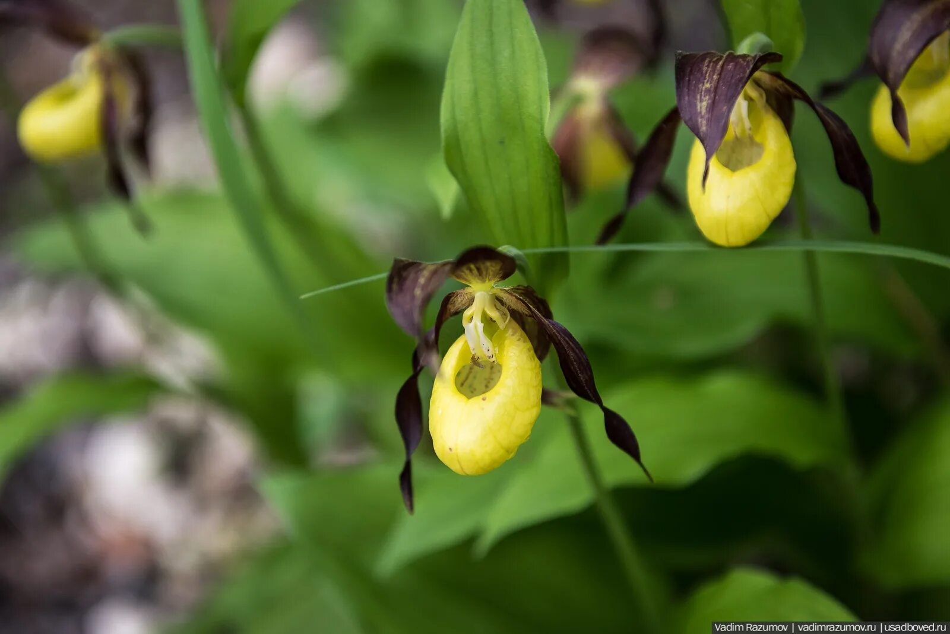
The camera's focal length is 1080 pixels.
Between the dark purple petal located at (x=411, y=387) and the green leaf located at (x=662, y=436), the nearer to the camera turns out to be the dark purple petal.
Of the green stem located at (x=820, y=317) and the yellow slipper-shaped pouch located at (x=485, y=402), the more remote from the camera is the green stem.
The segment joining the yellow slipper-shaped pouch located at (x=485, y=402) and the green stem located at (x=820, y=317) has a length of 9.8 cm.
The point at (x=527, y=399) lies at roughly 22.0 cm from the camera.
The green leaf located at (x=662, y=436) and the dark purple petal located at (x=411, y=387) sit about 8.4 cm from each other.
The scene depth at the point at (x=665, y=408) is 29.4 cm.
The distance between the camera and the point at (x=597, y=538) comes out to 32.7 cm.
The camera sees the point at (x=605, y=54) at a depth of 33.8 cm.
